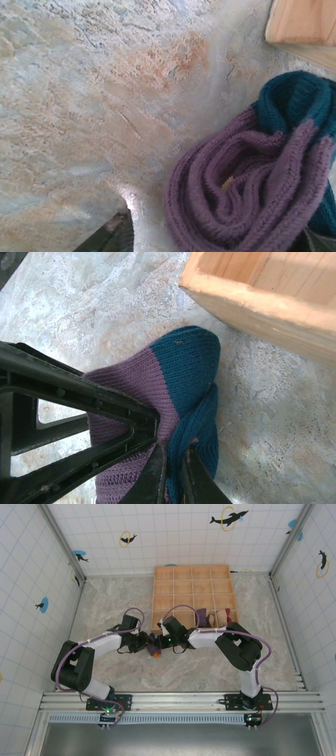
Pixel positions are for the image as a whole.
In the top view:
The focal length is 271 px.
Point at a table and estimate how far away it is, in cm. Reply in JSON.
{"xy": [81, 73], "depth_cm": 7.6}
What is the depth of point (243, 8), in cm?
9.4
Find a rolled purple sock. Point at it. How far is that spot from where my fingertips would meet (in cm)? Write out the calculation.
Where the fingertips would meet: at (200, 223), depth ≈ 9.6 cm
Rolled purple sock: at (246, 197), depth ≈ 7.7 cm
Forward = object depth - fingertip depth = 7.7 - 9.6 = -1.9 cm
Right of the fingertips ≈ 1.3 cm
Down from the fingertips ≈ -1.4 cm
Straight-line distance = sqrt(forward^2 + right^2 + down^2) = sqrt((-1.9)^2 + 1.3^2 + (-1.4)^2) = 2.7 cm
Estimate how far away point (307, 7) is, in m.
0.084
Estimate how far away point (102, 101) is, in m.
0.081
